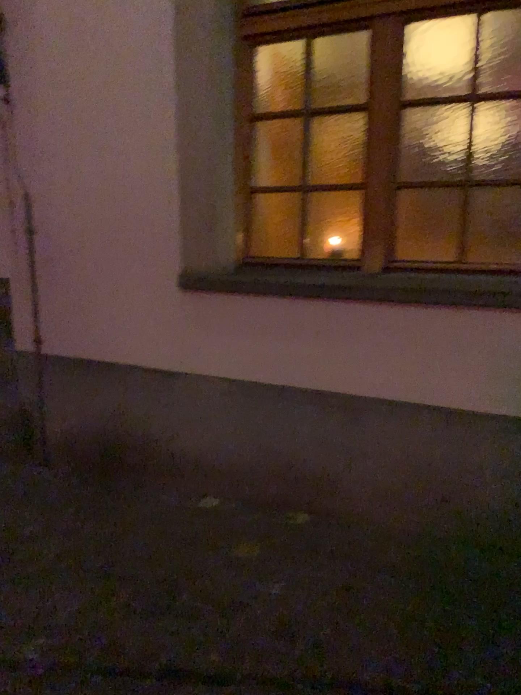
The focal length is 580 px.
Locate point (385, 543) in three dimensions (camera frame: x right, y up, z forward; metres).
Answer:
(0.50, -0.81, 2.30)

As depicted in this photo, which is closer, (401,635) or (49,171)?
(401,635)

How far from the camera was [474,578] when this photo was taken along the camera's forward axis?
2.07m

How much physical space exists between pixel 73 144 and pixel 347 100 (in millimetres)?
1372

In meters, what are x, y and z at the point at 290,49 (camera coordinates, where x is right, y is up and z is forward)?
(0.14, 1.28, 2.53)

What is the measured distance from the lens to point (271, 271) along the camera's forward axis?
8.57 ft

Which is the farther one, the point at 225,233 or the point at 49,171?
the point at 49,171

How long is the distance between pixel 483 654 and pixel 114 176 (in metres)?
2.46

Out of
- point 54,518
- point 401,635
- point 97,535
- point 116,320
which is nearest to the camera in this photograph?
point 401,635

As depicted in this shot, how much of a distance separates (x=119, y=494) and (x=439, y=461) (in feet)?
5.13

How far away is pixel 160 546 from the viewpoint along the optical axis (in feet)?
7.83

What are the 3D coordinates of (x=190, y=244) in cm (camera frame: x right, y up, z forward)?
(-32, 44, 267)

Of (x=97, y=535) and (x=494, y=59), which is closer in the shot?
(x=494, y=59)

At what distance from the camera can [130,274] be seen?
286 cm

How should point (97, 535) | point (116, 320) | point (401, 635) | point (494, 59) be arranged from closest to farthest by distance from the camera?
point (401, 635), point (494, 59), point (97, 535), point (116, 320)

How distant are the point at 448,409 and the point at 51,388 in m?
2.12

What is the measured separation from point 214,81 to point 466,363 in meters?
1.66

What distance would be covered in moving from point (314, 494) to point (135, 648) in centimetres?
104

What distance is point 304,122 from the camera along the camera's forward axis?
256 centimetres

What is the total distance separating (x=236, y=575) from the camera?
2137 mm

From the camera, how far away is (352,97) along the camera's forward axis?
8.01ft

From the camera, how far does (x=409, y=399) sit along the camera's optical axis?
231 cm

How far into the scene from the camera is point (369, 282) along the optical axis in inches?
93.2
